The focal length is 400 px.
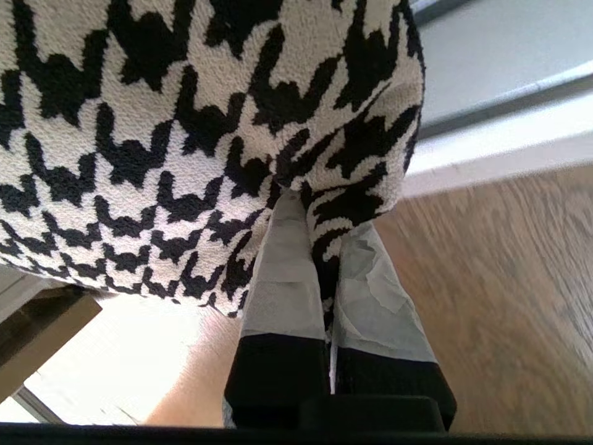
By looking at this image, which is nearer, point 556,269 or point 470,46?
point 470,46

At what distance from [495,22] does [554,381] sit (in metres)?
0.287

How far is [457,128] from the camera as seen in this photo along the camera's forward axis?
0.154 meters

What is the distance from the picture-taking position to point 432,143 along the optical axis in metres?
0.163

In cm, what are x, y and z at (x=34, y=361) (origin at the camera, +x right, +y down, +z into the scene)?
(-42.7, 22.7, 62.5)

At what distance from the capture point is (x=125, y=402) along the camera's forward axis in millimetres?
1236

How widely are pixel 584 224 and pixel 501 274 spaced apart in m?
0.060

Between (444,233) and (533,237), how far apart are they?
0.166 ft

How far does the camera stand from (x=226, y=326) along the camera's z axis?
517 millimetres

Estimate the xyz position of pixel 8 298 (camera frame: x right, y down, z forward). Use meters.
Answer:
(-0.393, 0.103, 0.521)

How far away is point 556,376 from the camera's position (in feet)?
0.987

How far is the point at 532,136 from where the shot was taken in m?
0.145

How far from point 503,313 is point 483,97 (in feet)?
0.652

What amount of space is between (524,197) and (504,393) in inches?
7.81

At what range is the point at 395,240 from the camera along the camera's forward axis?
0.292m

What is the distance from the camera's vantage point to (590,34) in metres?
0.119

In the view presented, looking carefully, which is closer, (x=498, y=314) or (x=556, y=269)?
(x=556, y=269)

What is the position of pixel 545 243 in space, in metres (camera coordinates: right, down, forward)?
(0.147, 0.012, 0.239)

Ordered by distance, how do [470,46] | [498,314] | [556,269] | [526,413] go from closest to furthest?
[470,46] → [556,269] → [498,314] → [526,413]

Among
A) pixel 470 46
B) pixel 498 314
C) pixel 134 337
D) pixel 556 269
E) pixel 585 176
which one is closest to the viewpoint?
pixel 470 46

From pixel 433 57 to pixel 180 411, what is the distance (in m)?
0.996

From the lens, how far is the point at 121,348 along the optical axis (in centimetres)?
84.4

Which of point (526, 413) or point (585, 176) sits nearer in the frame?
point (585, 176)
